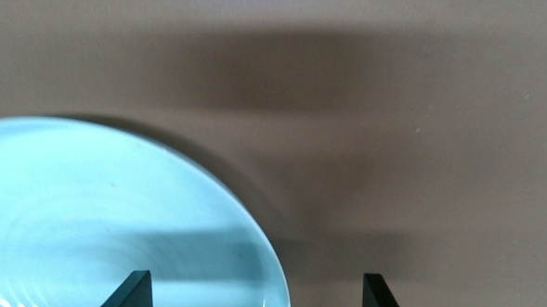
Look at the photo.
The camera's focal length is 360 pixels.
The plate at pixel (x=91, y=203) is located 9 cm from the end effector's fingertips.
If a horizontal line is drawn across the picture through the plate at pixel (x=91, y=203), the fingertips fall below it.
